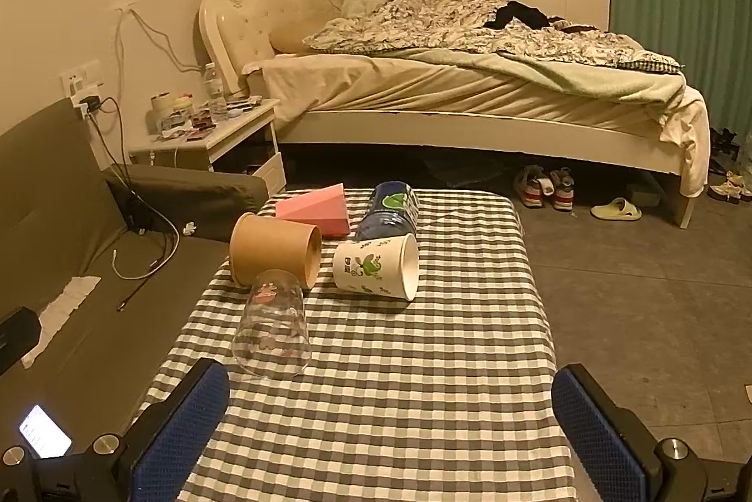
object width the white printed paper cup at column 384, row 267	5.7 centimetres
est. distance the brown paper cup at column 261, row 245 to the pink block at column 324, row 207	12.2 centimetres
more remote of the brown paper cup at column 261, row 245 and the pink block	the pink block
longest side of the white printed paper cup at column 384, row 267	9.3 centimetres
